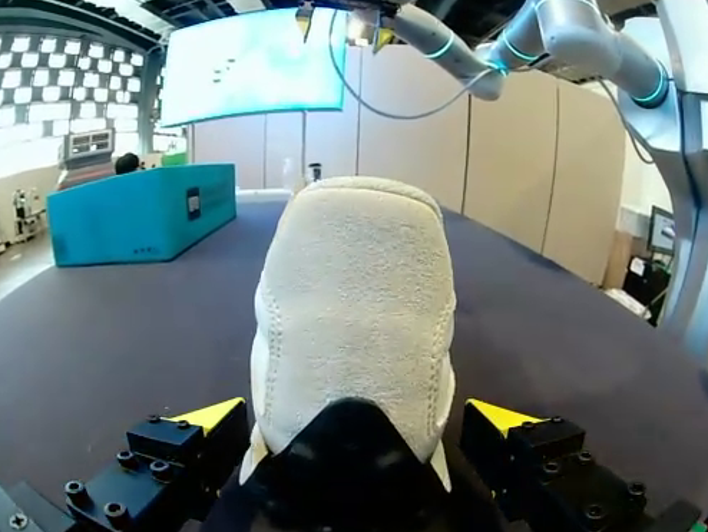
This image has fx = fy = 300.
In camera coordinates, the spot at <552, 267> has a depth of 0.437 meters.
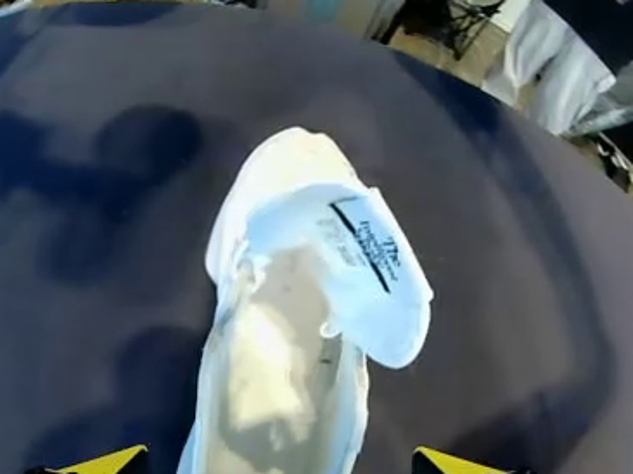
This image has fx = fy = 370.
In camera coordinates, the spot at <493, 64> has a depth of 1.236 meters.
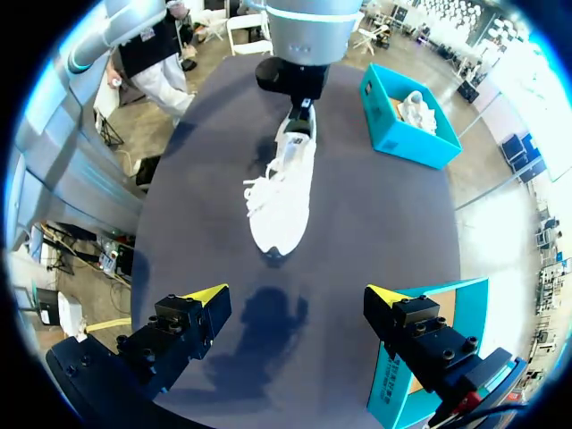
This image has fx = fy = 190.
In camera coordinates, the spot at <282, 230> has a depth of 0.309 meters.
